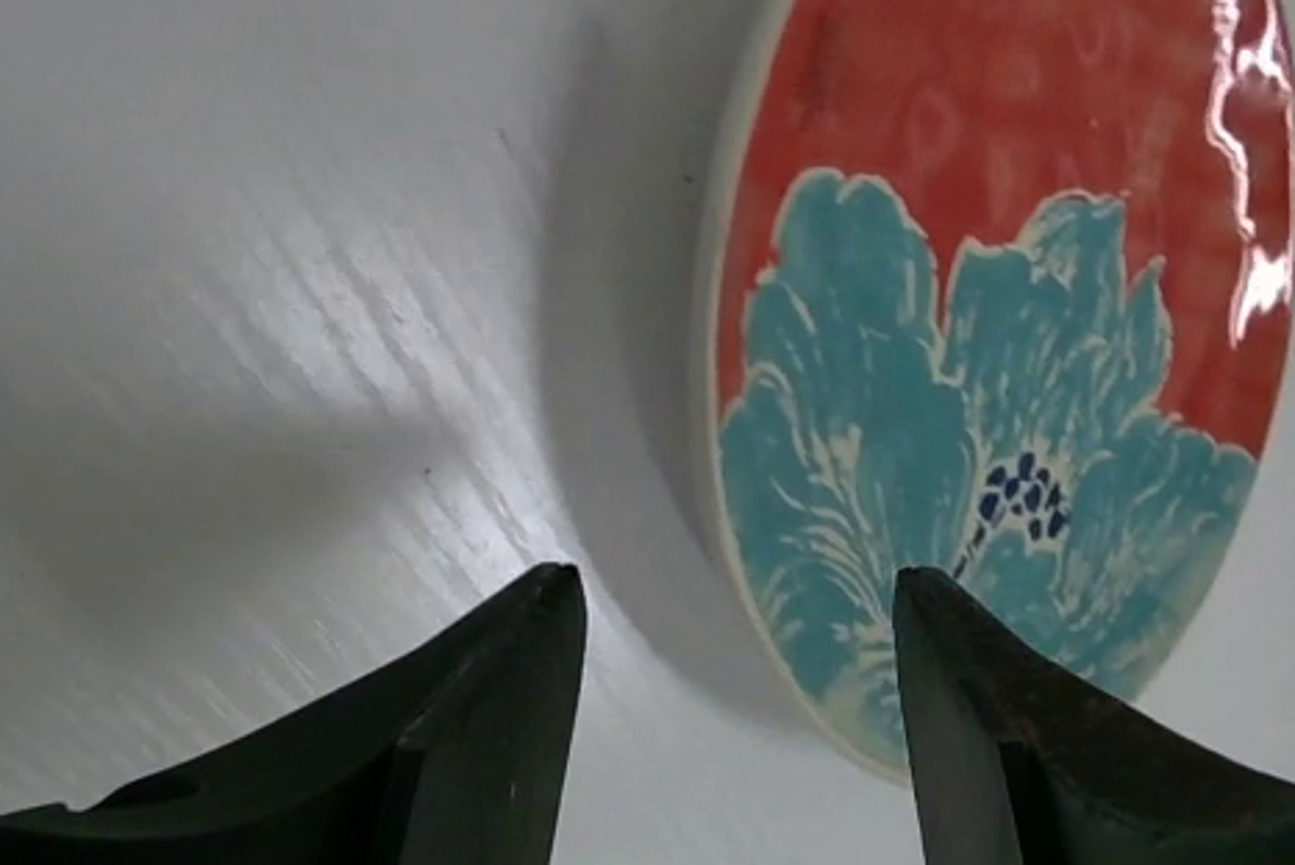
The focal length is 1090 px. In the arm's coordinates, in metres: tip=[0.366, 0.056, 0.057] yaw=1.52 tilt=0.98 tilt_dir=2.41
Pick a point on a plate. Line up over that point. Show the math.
Plate: at (1001, 229)
Going straight down, the gripper lands at: (555, 527)
Offset right in the image ≈ 0.107 m
Offset up in the image ≈ 0.049 m
Image right, in the arm's axes = (cos(yaw), sin(yaw)) = (cos(1.52), sin(1.52)) = (0.051, 0.999)
Image up, in the arm's axes = (-sin(yaw), cos(yaw)) = (-0.999, 0.051)
Move = offset right × image right + offset up × image up = 0.107 × (0.051, 0.999) + 0.049 × (-0.999, 0.051) = (-0.043, 0.109) m
Target = tip + move = (0.366, 0.056) + (-0.043, 0.109) = (0.323, 0.165) m
Distance to move = √((-0.043)² + 0.109²) = 0.117 m
Lined up before moving (within 0.02 m)? 0.117 ≥ 0.02, so no
